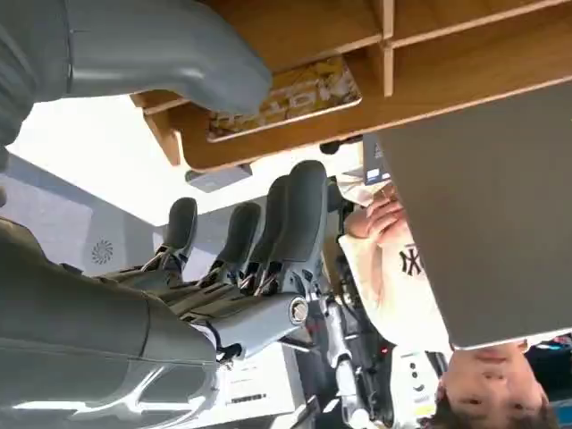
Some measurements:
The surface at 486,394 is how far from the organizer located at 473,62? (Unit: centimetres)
Looks like 64.1 centimetres.
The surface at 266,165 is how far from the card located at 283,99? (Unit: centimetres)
Looks like 35.8 centimetres.
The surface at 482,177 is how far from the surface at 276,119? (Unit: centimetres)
Looks like 22.5 centimetres.
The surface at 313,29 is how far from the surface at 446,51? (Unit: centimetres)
Looks like 6.6 centimetres.
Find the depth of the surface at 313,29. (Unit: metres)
The surface at 313,29 sits about 0.158 metres away.
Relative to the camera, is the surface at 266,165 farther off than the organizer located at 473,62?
Yes.
